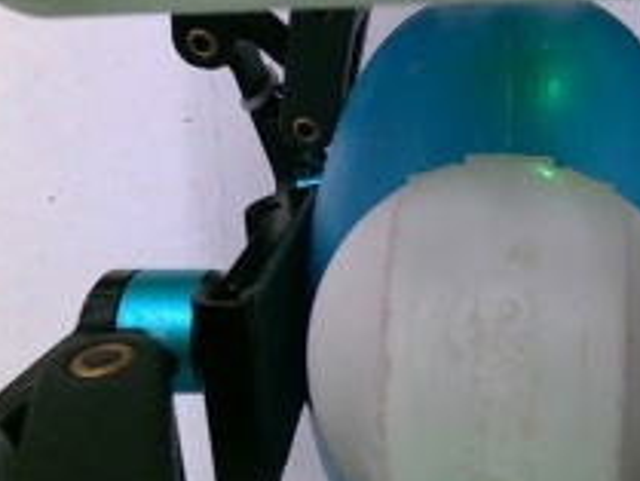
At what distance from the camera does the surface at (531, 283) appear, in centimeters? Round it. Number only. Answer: 6
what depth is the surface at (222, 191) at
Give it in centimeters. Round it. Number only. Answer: 30
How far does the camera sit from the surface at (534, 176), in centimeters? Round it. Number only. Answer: 7
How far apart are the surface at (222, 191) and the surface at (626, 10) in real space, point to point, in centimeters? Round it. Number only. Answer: 19
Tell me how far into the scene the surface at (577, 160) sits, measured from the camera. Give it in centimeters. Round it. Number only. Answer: 8
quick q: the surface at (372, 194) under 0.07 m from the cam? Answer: nope
